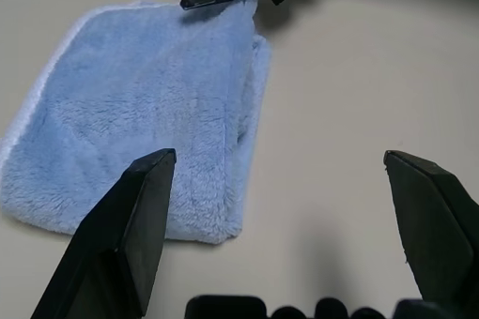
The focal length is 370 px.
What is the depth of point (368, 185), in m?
0.20
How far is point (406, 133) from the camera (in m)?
0.23
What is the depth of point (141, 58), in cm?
24.9
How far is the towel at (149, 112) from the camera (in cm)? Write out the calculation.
True span ≈ 14.4 cm
Edges: (24, 103), (257, 120)
Apparent span = sqrt((257 - 24)^2 + (120 - 103)^2) = 234 px
Distance = focal length * true span / apparent span = 370 * 14.4 / 234 = 22.8 cm
